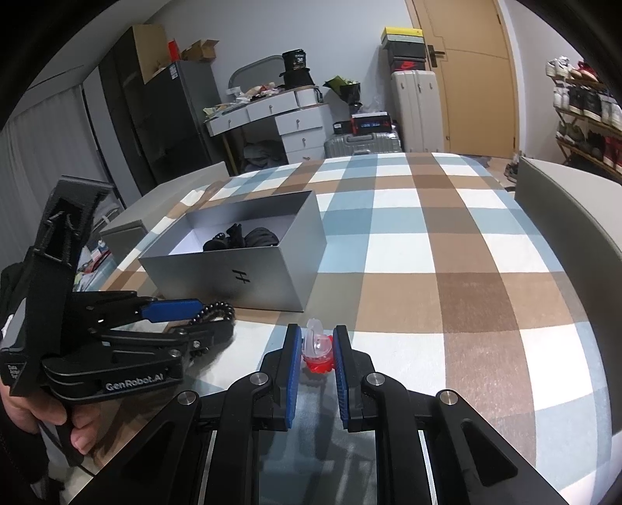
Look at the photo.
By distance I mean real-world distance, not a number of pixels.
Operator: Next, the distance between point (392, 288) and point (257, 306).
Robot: 4.5 in
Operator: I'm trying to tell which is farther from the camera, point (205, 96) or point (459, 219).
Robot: point (205, 96)
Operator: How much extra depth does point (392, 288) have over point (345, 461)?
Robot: 3.5 in
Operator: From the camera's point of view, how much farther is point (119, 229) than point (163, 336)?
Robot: 15.1 in
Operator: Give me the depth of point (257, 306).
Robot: 7.9 in
